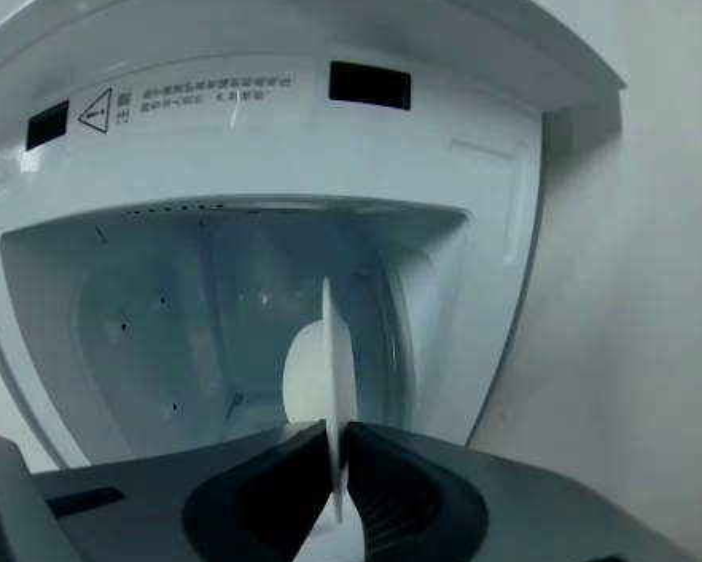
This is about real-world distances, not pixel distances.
the spot at (253, 425) to the spot at (362, 202) straight line ... 36.6 centimetres
front-most of the spot at (253, 425), the spot at (564, 202) ... the spot at (564, 202)
the spot at (274, 277) depth estimate ... 31.3 centimetres
proximity winner the spot at (362, 202) vs the spot at (481, 386) ... the spot at (362, 202)
distance from camera to the spot at (279, 403) ... 34.4 centimetres
the spot at (233, 403) camera distance ... 32.5 centimetres
the spot at (481, 386) → the spot at (233, 403) length ... 36.4 centimetres
